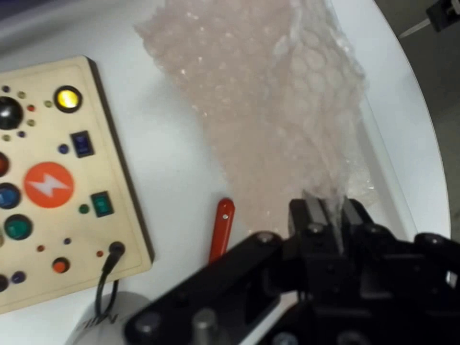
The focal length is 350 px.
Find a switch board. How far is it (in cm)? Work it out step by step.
Location: (45, 229)
Opposite edges: (1, 73), (66, 294)
Size in the image = sqrt((66 - 1)**2 + (294 - 73)**2) = 230 px
Real size ~ 20.4 cm
Depth = focal length * real size / size in the image = 350 * 20.4 / 230 = 31.0 cm
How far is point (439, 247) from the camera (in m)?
0.12
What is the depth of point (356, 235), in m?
0.13
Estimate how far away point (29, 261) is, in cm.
31.7
